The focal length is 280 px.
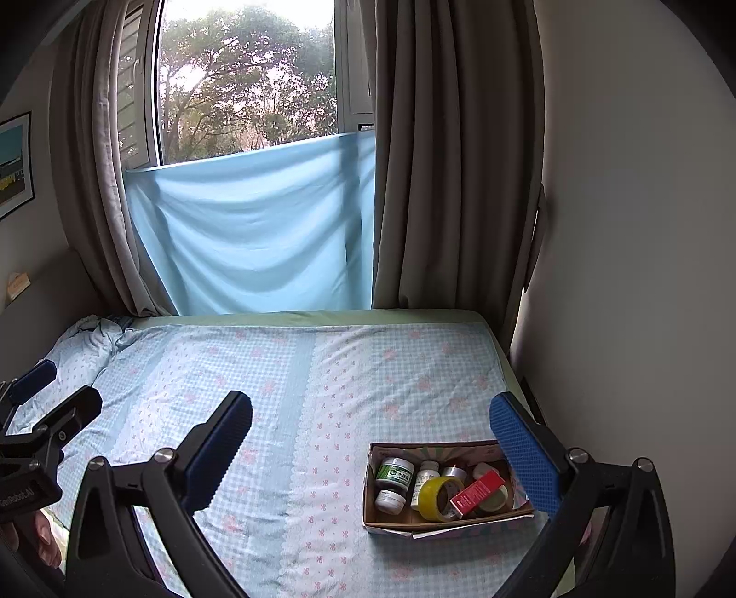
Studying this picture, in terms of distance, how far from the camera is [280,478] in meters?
0.538

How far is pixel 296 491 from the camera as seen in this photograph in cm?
51.3

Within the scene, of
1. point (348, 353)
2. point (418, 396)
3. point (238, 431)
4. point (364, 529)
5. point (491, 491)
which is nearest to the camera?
point (238, 431)

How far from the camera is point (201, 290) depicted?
1231 mm

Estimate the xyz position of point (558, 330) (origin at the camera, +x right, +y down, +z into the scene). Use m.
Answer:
(0.592, 0.054, 0.734)

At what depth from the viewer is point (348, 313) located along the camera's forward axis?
1.024 m

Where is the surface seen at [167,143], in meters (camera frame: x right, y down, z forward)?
(-0.925, -0.780, 0.874)

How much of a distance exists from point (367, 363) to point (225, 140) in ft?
3.484

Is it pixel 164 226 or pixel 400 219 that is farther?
pixel 164 226

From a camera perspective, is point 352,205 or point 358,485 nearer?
point 358,485

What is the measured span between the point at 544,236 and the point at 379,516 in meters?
0.928

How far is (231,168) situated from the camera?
3.065 feet

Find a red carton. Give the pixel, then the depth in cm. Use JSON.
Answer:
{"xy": [476, 492], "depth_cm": 41.3}

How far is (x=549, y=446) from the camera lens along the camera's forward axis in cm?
7.1

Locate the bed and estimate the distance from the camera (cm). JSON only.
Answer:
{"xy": [275, 414], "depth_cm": 68.3}

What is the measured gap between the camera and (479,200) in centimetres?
84.3

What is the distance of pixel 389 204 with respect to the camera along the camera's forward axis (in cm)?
85.9

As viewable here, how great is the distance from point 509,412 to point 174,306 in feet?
5.172

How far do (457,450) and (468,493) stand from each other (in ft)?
0.332
